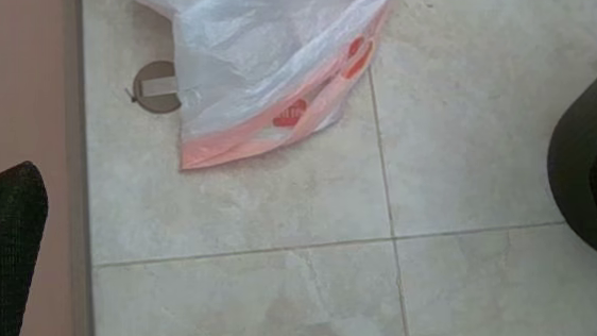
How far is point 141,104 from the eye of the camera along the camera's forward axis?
702 mm

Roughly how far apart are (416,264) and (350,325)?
9.1 centimetres

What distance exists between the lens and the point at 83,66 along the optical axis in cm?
70.1

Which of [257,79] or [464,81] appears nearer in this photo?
[257,79]

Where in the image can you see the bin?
[587,141]

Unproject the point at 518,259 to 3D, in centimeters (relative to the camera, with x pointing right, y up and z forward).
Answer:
(21.6, -9.2, 69.6)

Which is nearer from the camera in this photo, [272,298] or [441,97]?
[272,298]

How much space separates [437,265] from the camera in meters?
0.687

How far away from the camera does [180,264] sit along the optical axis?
2.160 feet

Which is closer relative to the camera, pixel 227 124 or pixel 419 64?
pixel 227 124

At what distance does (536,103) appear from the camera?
75.0cm

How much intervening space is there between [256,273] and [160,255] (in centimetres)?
9.4

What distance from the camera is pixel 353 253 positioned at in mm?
683

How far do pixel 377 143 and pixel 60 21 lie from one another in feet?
1.092

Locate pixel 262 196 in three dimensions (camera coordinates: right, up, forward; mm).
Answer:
(-38, -28, 690)

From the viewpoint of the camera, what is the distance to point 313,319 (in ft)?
2.161

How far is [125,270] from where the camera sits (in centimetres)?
64.9

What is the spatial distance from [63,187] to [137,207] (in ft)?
0.292
